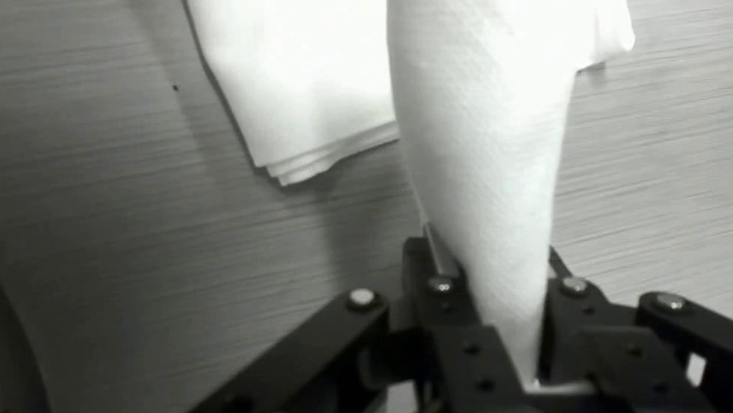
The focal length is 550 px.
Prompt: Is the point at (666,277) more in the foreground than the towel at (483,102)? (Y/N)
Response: N

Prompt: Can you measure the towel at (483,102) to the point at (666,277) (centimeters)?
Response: ~22.9 cm

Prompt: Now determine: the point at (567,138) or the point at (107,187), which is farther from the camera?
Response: The point at (567,138)

